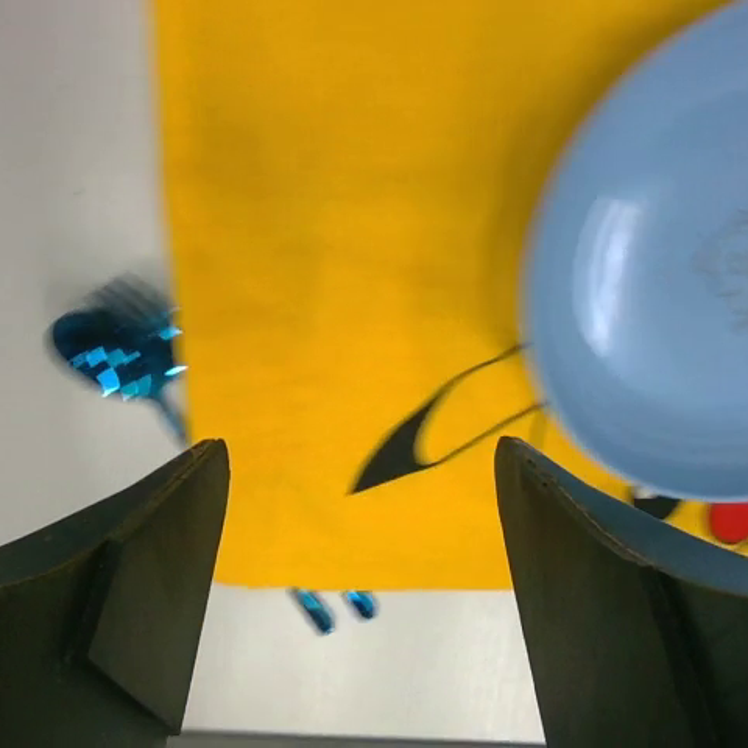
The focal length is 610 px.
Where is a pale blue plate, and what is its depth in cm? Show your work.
Position in the image: (684, 279)
Opposite edges: (685, 33), (685, 496)
Size in the image = 496 − 33 = 463 px
Real size ≈ 18.3 cm
Distance from the camera = focal length × real size ÷ size in the image = 610 × 18.3 ÷ 463 = 24.1 cm
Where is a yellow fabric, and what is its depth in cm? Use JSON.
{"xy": [363, 147], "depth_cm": 23.8}
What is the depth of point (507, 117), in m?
0.23
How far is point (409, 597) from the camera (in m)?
0.32
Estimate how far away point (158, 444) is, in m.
0.29
